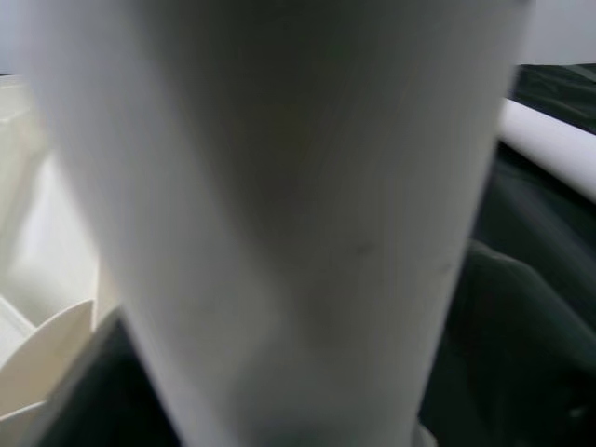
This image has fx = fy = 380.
### What's the camera's distance to the leg at x=278, y=214, in centimeters?
Somewhere near 6.7 cm.

### The spot at pixel x=155, y=40 — depth, in centimeters?
About 8.1 cm.

### Less than 10 cm from the camera: is that where the spot at pixel x=323, y=133 is?
Yes

### Where along the depth axis is the spot at pixel x=276, y=73, counting from the camera, in centimeters?
Close to 6.5 cm.

### What's the length of the vector from the spot at pixel x=323, y=133 to the leg at x=278, y=214, in centimeters?
About 1.7 cm.

### I'm wondering how far the spot at pixel x=276, y=73 is from the spot at pixel x=196, y=334. Use centimeters.
Looks like 5.0 cm.

### Is the spot at pixel x=196, y=334 less than 9 cm out from the lens?
Yes

